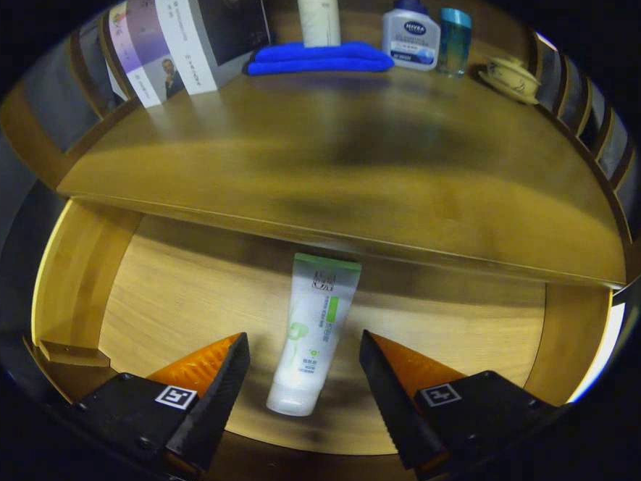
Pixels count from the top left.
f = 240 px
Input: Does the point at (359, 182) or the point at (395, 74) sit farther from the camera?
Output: the point at (395, 74)
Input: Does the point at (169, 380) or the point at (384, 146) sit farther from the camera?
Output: the point at (384, 146)
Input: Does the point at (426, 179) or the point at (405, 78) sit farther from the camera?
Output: the point at (405, 78)
